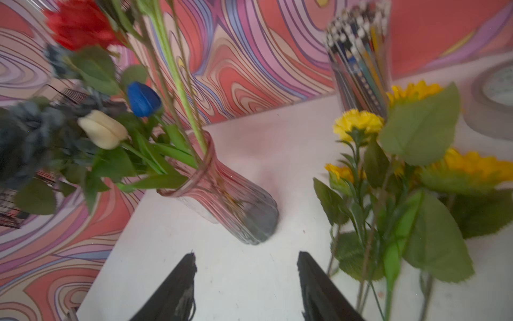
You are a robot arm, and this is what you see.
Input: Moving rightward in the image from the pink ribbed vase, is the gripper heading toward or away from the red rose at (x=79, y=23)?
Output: away from
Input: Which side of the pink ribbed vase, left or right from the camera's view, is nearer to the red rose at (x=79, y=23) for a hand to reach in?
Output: left
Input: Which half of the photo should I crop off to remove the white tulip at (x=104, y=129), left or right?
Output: left
